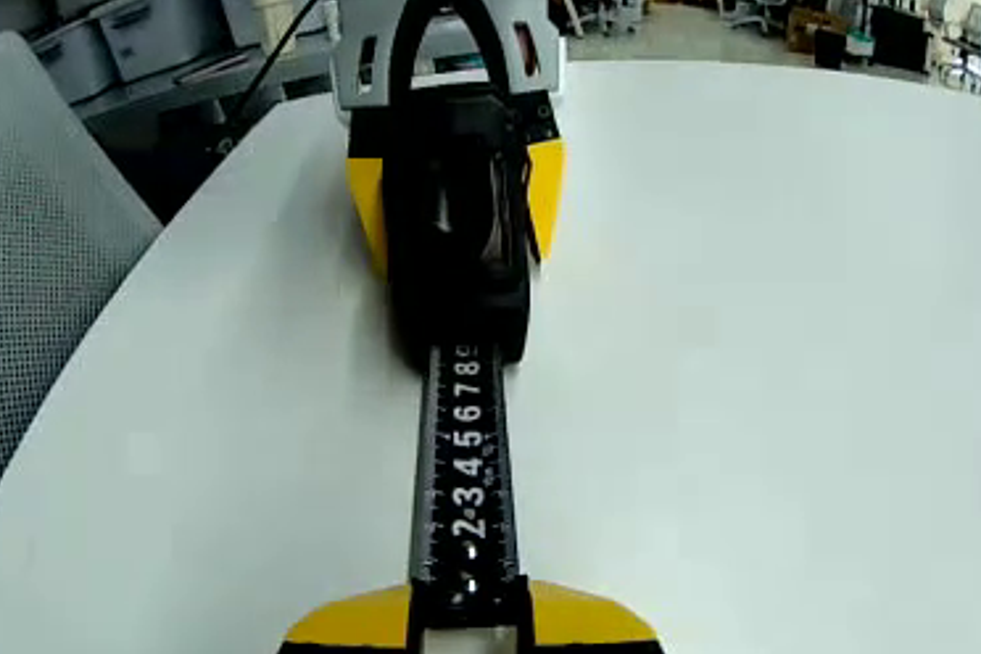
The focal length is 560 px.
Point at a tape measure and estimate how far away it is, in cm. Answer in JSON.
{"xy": [462, 568], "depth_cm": 12.5}
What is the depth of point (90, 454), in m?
0.177
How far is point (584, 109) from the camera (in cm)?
39.9
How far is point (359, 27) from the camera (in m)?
0.210
